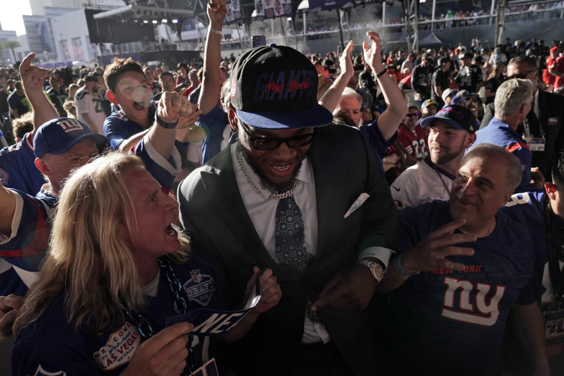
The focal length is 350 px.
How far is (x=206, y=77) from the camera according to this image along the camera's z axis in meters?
2.73

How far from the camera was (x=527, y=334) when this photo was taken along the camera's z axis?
2023mm

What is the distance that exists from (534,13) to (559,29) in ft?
8.56

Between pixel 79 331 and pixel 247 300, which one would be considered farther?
pixel 247 300

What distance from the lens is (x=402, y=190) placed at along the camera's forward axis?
253cm

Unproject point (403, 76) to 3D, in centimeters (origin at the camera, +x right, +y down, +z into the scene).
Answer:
(433, -398, 1254)

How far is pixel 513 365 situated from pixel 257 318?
5.41 ft

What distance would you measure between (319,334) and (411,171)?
142cm

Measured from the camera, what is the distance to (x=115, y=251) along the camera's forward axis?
1303 millimetres

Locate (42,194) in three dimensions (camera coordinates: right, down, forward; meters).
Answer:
(-1.40, 0.04, 2.06)

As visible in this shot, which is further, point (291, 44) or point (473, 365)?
point (291, 44)

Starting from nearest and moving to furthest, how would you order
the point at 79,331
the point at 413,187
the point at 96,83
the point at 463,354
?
the point at 79,331
the point at 463,354
the point at 413,187
the point at 96,83

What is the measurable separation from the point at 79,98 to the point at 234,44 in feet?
129

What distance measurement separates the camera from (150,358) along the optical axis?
113 cm

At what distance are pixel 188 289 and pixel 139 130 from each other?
1.89 m

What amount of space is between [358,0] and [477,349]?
1969cm

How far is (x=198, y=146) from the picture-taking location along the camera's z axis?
3752mm

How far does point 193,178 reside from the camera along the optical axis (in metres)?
1.57

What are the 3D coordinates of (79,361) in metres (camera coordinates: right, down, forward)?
(-0.65, 0.55, 1.13)

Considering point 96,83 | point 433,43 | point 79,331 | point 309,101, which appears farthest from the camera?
point 433,43

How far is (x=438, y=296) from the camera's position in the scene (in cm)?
187

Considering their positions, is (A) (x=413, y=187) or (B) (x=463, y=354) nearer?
(B) (x=463, y=354)

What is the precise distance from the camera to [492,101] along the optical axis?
7004 millimetres
